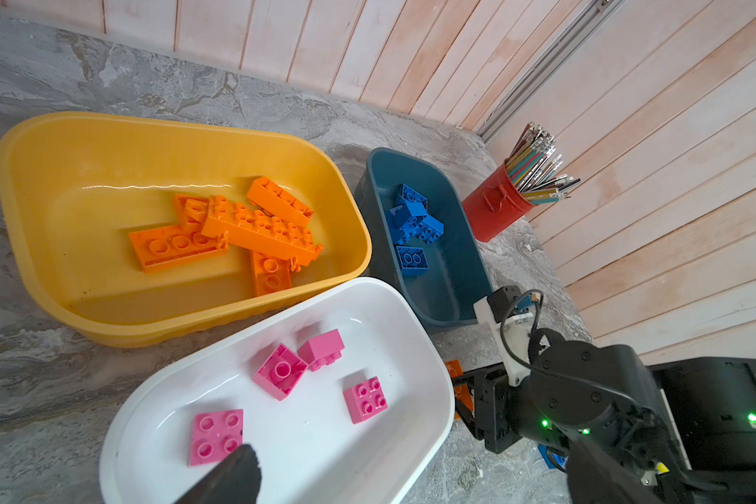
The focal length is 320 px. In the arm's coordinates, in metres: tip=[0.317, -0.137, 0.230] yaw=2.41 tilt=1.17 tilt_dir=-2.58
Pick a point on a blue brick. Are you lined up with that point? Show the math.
Blue brick: at (413, 262)
Spot straight below the gripper: (251, 498)
Error right in the image ≈ 0.136 m
Error up in the image ≈ 0.255 m
Image right, in the arm's axes = (cos(yaw), sin(yaw)) = (cos(2.41), sin(2.41)) = (-0.744, 0.668)
Image up, in the arm's axes = (-sin(yaw), cos(yaw)) = (-0.668, -0.744)
Move = error right × image right + error up × image up = 0.136 × (-0.744, 0.668) + 0.255 × (-0.668, -0.744) = (-0.272, -0.099) m
Target = tip + move = (0.317, -0.137) + (-0.272, -0.099) = (0.045, -0.236) m
Distance to move = √((-0.272)² + (-0.099)²) = 0.289 m
Lined up (within 0.02 m)? 0.289 ≥ 0.02, so no
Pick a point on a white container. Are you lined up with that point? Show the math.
White container: at (341, 471)
Spot straight below the gripper: (251, 498)
Error right in the image ≈ 0.071 m
Error up in the image ≈ 0.020 m
Image right, in the arm's axes = (cos(yaw), sin(yaw)) = (cos(2.41), sin(2.41)) = (-0.744, 0.668)
Image up, in the arm's axes = (-sin(yaw), cos(yaw)) = (-0.668, -0.744)
Move = error right × image right + error up × image up = 0.071 × (-0.744, 0.668) + 0.020 × (-0.668, -0.744) = (-0.066, 0.033) m
Target = tip + move = (0.317, -0.137) + (-0.066, 0.033) = (0.251, -0.104) m
Distance to move = √((-0.066)² + 0.033²) = 0.074 m
Lined up (within 0.02 m)? 0.074 ≥ 0.02, so no
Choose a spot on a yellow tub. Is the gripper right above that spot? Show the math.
Yellow tub: at (90, 174)
Spot straight below the gripper: (251, 498)
Error right in the image ≈ -0.184 m
Error up in the image ≈ 0.203 m
Image right, in the arm's axes = (cos(yaw), sin(yaw)) = (cos(2.41), sin(2.41)) = (-0.744, 0.668)
Image up, in the arm's axes = (-sin(yaw), cos(yaw)) = (-0.668, -0.744)
Move = error right × image right + error up × image up = -0.184 × (-0.744, 0.668) + 0.203 × (-0.668, -0.744) = (0.001, -0.274) m
Target = tip + move = (0.317, -0.137) + (0.001, -0.274) = (0.318, -0.411) m
Distance to move = √(0.001² + (-0.274)²) = 0.274 m
Lined up (within 0.02 m)? 0.274 ≥ 0.02, so no
